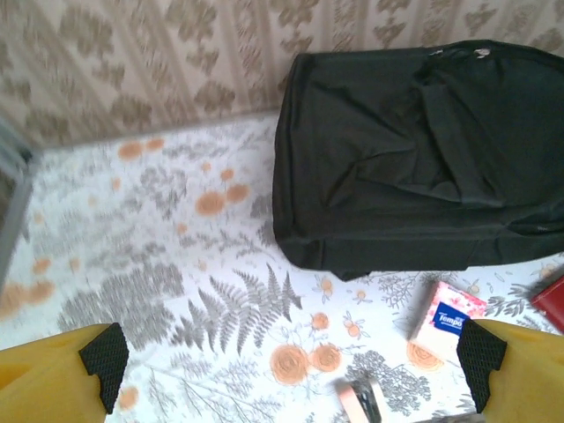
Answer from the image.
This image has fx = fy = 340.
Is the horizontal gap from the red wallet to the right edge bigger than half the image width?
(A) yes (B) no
B
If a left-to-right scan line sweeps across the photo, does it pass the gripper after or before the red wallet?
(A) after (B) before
B
